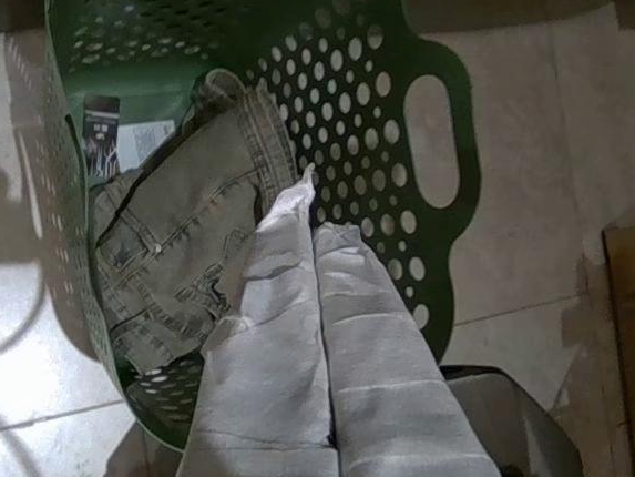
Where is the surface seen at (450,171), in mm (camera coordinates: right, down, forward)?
(170, -86, 967)

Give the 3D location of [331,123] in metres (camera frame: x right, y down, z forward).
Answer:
(0.011, -0.104, 0.667)

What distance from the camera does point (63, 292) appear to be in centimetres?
73.0

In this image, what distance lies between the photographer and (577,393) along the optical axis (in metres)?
1.05

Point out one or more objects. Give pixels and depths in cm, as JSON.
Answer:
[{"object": "oval handle", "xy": [433, 140], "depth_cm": 95.8}]

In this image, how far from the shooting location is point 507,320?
39.21 inches

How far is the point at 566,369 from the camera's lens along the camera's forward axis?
1041 millimetres

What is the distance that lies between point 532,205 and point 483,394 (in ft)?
1.43

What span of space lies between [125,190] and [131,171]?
2.9 centimetres

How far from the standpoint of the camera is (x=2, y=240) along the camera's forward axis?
2.310 ft

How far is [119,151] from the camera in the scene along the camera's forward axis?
76.5 cm

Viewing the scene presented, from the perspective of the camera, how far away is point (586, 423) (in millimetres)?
1054

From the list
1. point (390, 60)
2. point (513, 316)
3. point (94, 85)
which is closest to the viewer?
point (390, 60)

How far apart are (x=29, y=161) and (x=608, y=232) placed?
0.80 m

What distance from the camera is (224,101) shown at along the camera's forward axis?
0.78 metres

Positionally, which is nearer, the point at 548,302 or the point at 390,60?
the point at 390,60

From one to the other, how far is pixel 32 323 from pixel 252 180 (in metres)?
0.27

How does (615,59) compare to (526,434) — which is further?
(615,59)
